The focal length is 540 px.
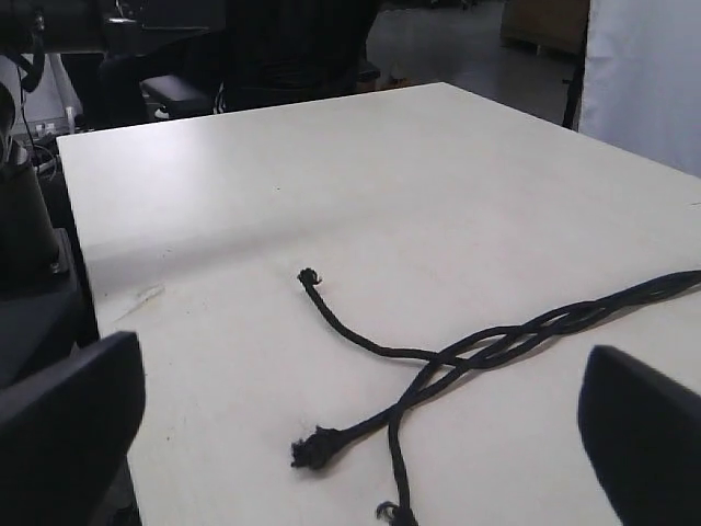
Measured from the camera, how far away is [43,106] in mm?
2808

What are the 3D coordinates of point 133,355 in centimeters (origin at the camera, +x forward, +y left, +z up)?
(11.4, 4.6, -2.4)

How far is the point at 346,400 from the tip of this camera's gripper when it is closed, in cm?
26.0

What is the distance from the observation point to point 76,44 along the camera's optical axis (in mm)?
400

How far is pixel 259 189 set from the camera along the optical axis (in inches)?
26.34

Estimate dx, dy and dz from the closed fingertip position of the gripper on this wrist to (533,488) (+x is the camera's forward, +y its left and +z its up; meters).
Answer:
(0.193, -0.104, -0.108)

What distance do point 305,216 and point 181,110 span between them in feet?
2.812

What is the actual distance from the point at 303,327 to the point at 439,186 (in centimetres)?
31.5

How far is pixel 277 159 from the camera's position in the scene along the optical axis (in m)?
0.757

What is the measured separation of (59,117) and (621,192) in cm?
294.7

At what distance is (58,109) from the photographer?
112.10 inches

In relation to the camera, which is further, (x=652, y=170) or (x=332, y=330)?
(x=652, y=170)

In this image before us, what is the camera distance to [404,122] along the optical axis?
0.905m

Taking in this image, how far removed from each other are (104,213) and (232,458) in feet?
1.269

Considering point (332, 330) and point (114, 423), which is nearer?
point (114, 423)

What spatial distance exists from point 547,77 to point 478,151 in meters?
3.277

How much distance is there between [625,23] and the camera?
1.094 meters

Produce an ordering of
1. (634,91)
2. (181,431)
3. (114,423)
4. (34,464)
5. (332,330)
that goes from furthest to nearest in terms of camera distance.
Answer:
(634,91) → (332,330) → (181,431) → (114,423) → (34,464)

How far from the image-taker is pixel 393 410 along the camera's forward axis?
1.166 feet

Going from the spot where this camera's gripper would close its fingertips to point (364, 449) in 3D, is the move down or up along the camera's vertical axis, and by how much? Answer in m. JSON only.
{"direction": "down", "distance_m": 0.094}

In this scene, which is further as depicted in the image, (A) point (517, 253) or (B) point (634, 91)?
(B) point (634, 91)

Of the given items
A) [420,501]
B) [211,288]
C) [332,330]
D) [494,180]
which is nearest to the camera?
[420,501]

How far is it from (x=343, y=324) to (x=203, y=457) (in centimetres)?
15.1

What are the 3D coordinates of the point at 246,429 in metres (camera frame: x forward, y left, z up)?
(0.347, 0.066, -0.119)

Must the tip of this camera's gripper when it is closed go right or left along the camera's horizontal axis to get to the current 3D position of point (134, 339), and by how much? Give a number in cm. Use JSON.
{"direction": "left", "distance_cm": 4.7}

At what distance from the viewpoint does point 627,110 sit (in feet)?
3.708

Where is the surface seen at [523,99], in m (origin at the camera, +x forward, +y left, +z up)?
(3.233, -1.030, 0.853)
